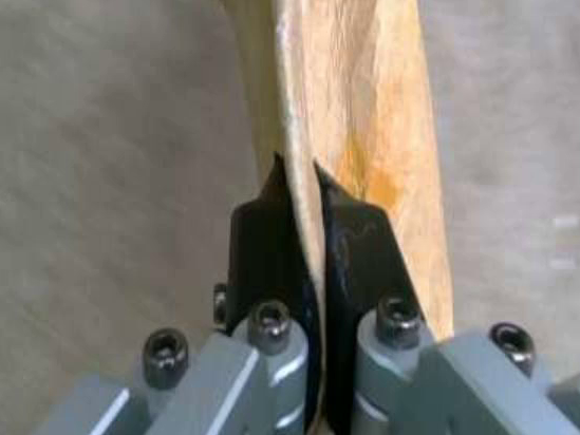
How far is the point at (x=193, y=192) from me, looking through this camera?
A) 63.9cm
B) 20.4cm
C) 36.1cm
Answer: B)
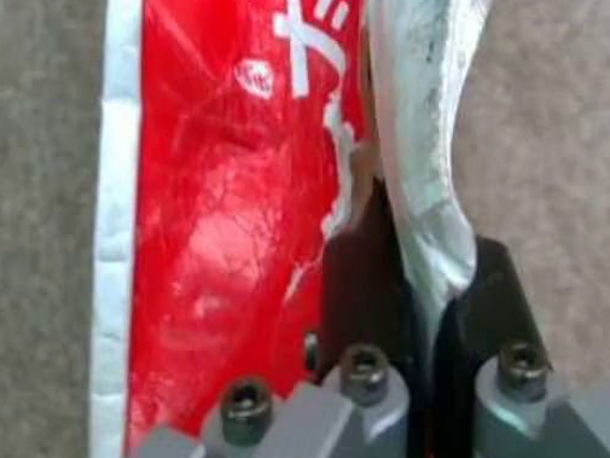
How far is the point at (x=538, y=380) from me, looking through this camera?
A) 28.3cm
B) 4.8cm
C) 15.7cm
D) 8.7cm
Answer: D)
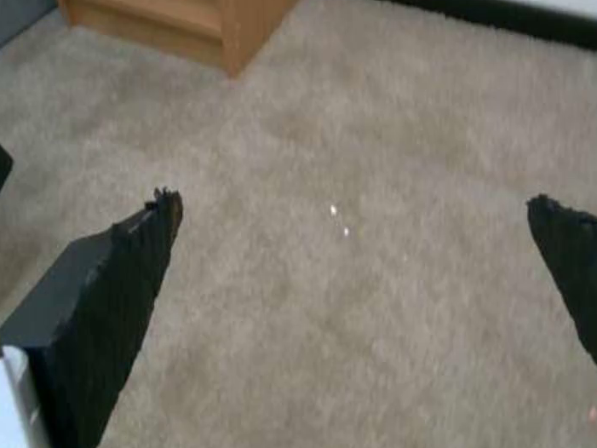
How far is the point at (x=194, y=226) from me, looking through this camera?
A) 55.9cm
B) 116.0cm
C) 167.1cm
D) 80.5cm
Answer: A)
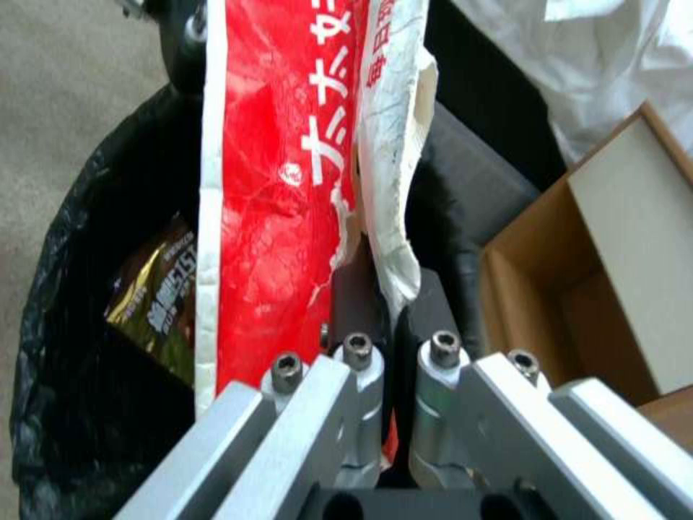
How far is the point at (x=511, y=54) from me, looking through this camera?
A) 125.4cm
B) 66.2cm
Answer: B)
